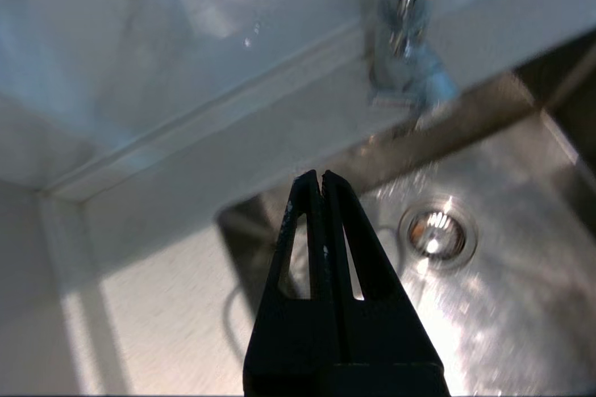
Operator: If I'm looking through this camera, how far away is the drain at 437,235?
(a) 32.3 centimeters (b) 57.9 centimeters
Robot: (b)
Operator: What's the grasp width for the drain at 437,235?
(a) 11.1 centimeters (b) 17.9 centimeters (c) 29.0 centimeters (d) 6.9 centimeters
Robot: (a)
